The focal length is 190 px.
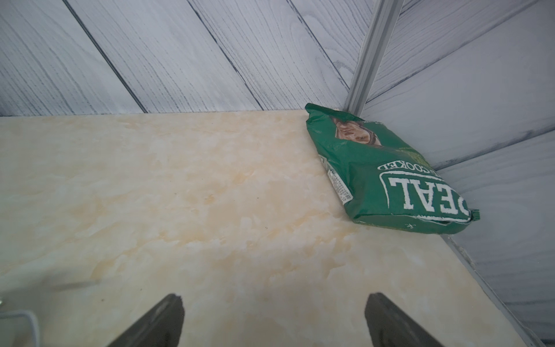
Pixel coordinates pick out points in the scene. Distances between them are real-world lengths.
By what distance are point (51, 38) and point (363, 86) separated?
1.718 feet

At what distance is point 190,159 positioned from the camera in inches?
10.42

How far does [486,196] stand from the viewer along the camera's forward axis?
219 millimetres

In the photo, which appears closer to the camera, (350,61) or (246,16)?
(246,16)

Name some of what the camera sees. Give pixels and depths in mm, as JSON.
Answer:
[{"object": "green snack bag", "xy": [390, 180], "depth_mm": 205}]

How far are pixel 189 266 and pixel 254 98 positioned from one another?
0.32 meters

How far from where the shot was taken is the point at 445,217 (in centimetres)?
18.3

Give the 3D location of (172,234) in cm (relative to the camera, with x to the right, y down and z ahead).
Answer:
(-10.1, 4.7, 19.1)

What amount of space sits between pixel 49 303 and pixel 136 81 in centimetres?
32.5

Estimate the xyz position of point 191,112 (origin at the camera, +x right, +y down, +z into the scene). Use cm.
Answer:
(-14.8, -11.7, 34.6)

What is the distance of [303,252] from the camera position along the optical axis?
19.0 cm

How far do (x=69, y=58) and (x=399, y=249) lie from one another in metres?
0.53

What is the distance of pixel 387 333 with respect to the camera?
74mm

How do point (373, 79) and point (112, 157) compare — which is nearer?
point (112, 157)

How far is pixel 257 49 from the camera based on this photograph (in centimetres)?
35.2

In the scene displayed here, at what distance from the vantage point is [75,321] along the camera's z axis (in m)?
0.14

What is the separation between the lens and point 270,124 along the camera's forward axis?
34.3cm

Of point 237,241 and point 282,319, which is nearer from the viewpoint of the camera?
point 282,319
